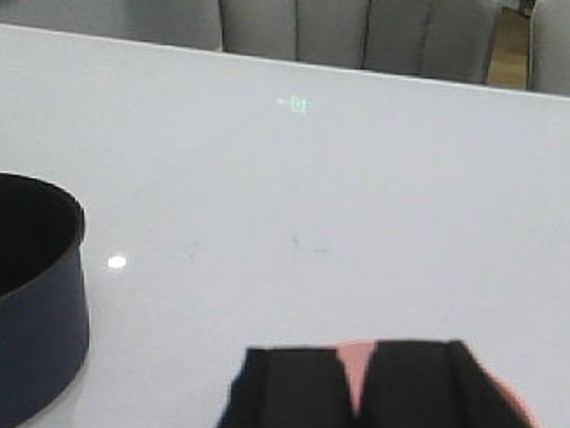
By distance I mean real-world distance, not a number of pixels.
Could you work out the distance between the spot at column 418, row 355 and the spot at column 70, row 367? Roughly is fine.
41cm
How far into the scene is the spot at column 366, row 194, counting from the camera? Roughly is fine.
71cm
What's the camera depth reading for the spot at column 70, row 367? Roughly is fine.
50cm
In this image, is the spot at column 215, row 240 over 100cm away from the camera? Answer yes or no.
no
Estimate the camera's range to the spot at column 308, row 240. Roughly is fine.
65cm
